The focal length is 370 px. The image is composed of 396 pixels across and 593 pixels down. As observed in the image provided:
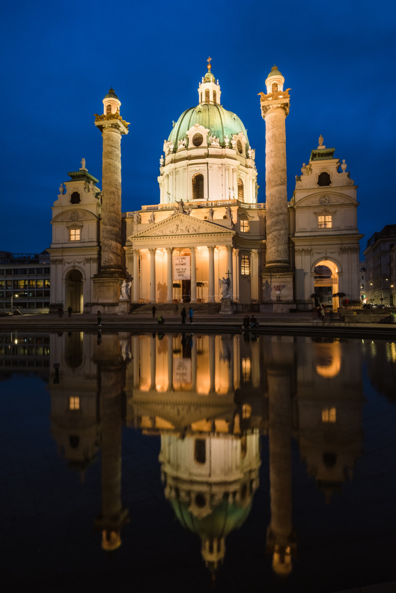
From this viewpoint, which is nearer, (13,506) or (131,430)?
(13,506)

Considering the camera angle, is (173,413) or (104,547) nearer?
(104,547)

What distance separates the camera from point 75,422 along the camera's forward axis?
6.66 meters

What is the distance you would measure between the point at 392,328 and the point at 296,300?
23336 mm

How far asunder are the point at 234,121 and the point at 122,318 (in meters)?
44.4

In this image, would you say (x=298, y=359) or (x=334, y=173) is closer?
(x=298, y=359)

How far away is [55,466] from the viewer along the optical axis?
192 inches

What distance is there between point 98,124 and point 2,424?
49.7 meters

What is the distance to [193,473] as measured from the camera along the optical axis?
15.3 feet

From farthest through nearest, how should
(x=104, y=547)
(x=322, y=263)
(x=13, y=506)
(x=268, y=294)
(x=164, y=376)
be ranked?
(x=322, y=263) > (x=268, y=294) > (x=164, y=376) > (x=13, y=506) > (x=104, y=547)

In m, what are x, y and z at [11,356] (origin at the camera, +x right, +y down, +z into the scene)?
(-8.04, 2.60, 15.94)

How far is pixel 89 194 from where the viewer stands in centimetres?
5597

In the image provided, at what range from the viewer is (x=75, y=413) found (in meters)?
7.20

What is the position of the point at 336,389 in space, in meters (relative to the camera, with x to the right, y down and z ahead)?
(3.30, 2.21, 8.75)

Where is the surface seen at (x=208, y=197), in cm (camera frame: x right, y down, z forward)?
(171, -1599, 5931)

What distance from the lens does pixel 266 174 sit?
43.7 meters

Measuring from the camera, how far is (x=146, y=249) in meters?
49.0

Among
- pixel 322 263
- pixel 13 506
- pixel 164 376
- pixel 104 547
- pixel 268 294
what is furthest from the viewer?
pixel 322 263

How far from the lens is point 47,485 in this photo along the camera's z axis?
4375 millimetres

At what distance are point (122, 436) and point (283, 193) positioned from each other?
41169mm

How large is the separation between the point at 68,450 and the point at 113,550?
8.17 ft

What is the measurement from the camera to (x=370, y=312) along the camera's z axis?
3294cm

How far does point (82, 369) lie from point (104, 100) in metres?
47.9
